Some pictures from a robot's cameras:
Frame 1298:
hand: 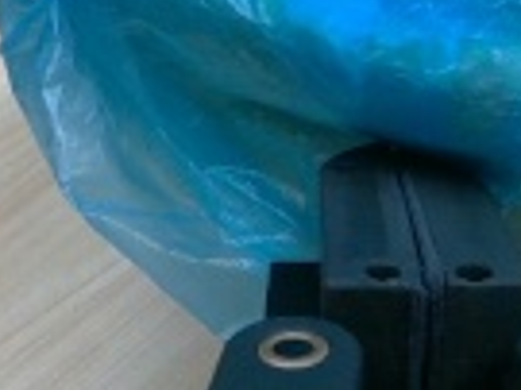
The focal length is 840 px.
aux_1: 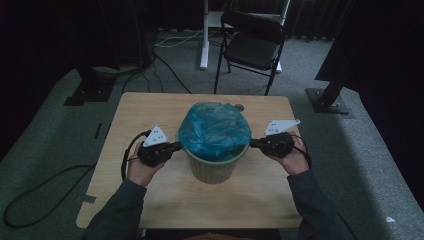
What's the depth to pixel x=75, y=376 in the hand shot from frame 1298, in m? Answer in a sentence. In camera coordinates, pixel x=75, y=376 in the hand shot from frame 1298 has a depth of 0.288 m.
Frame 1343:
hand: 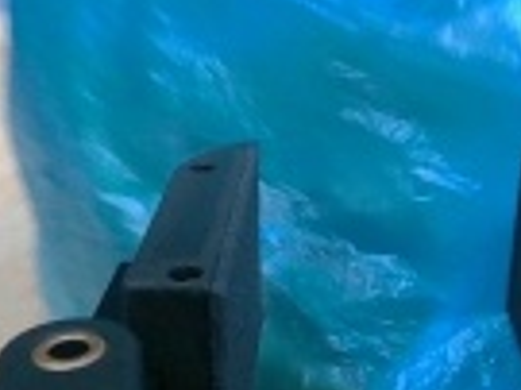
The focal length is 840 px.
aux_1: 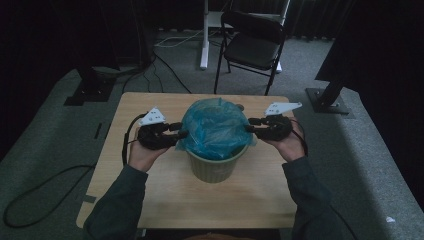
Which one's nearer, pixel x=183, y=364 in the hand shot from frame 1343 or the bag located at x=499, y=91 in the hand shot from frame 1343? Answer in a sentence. Pixel x=183, y=364 in the hand shot from frame 1343 and the bag located at x=499, y=91 in the hand shot from frame 1343 differ in depth, and the closer of them is pixel x=183, y=364 in the hand shot from frame 1343.
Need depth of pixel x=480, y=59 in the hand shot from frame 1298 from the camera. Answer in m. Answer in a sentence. Pixel x=480, y=59 in the hand shot from frame 1298 appears at a camera distance of 0.111 m.
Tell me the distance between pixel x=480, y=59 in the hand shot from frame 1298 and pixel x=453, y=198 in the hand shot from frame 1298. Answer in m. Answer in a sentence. The vector from pixel x=480, y=59 in the hand shot from frame 1298 to pixel x=453, y=198 in the hand shot from frame 1298 has a length of 0.026 m.
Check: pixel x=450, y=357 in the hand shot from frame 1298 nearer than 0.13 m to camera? yes
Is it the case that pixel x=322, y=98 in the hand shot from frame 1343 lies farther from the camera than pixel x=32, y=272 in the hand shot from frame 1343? no
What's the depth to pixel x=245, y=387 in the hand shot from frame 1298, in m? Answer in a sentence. As far as I can tell, pixel x=245, y=387 in the hand shot from frame 1298 is 0.067 m from the camera.
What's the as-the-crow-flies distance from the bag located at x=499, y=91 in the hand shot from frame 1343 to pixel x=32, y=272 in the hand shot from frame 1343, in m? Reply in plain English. Straight-line distance, the bag located at x=499, y=91 in the hand shot from frame 1343 to pixel x=32, y=272 in the hand shot from frame 1343: 0.289 m.
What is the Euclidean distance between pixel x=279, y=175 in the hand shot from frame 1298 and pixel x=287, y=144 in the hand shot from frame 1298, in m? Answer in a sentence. Pixel x=279, y=175 in the hand shot from frame 1298 and pixel x=287, y=144 in the hand shot from frame 1298 are 0.006 m apart.
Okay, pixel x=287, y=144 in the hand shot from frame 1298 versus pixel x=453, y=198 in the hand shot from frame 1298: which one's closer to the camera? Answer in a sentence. The nearer to the camera, of pixel x=287, y=144 in the hand shot from frame 1298 and pixel x=453, y=198 in the hand shot from frame 1298, is pixel x=453, y=198 in the hand shot from frame 1298.
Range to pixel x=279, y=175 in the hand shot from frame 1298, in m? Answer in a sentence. The distance between the lens and pixel x=279, y=175 in the hand shot from frame 1298 is 0.123 m.
